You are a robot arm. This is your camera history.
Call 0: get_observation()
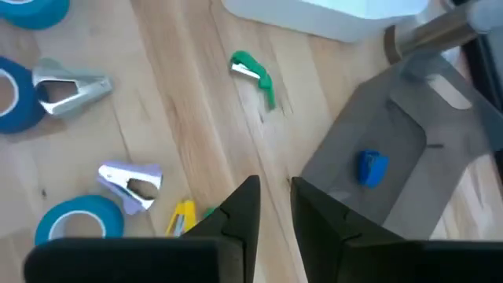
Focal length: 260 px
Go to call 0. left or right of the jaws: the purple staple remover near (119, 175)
left
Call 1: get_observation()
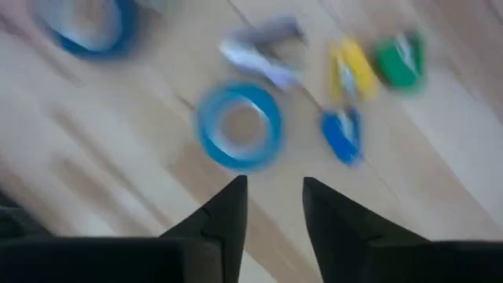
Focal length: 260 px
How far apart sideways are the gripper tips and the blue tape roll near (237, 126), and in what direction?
left 23 mm
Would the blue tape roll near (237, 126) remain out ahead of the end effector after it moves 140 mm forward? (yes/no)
no
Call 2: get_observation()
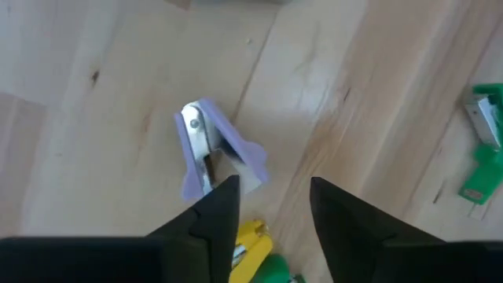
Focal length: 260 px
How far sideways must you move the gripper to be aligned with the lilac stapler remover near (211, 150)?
left 33 mm
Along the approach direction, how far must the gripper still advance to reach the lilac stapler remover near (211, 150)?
about 33 mm
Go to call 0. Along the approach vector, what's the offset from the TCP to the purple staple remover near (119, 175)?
about 110 mm
